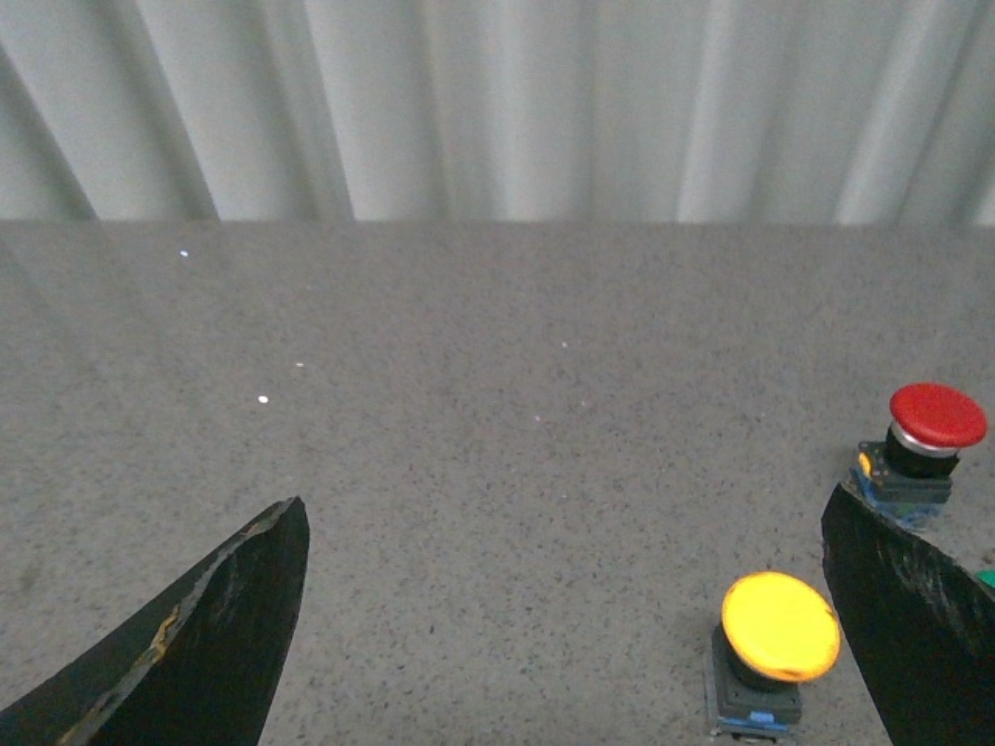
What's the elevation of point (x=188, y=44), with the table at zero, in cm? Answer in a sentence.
It's 16.9 cm up.
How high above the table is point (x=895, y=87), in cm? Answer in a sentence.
Its height is 11.6 cm.
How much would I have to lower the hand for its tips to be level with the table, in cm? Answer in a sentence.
The drop is 19.8 cm.
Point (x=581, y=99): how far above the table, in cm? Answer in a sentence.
Its height is 10.8 cm.
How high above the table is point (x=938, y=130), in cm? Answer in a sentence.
Its height is 7.5 cm.
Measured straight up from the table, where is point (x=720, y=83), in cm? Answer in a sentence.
It's 12.4 cm up.
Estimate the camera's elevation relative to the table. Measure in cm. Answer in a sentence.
It's 28.2 cm up.
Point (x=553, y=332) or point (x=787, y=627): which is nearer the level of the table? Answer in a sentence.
Point (x=553, y=332) is lower.
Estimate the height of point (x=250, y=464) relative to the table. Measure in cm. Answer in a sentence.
It's 0.0 cm up.
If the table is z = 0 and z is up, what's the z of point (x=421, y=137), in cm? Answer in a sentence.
It's 7.6 cm up.
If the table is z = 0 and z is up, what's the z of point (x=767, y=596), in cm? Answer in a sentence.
It's 7.4 cm up.
